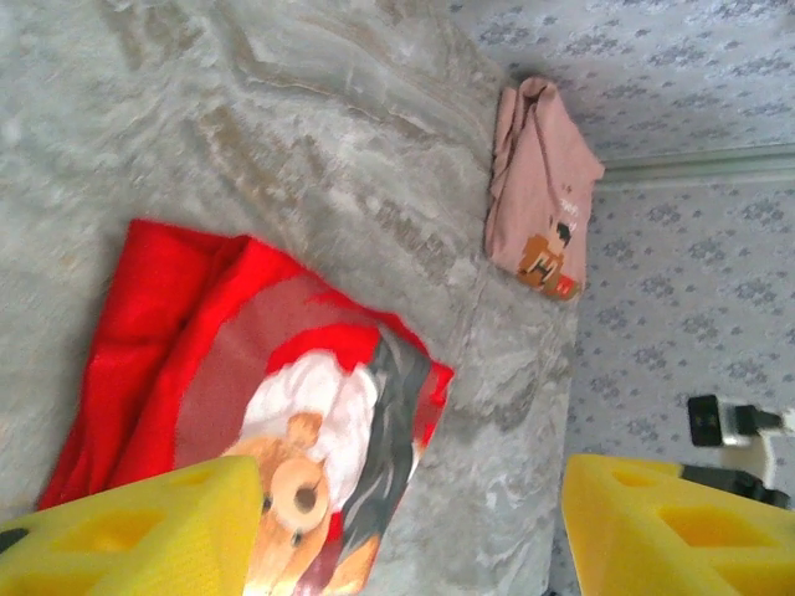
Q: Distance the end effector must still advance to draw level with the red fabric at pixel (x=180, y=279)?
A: About 16.5 cm.
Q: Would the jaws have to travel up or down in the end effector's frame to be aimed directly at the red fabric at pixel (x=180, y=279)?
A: Down.
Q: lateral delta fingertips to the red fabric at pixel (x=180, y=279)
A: 12.1 cm left.
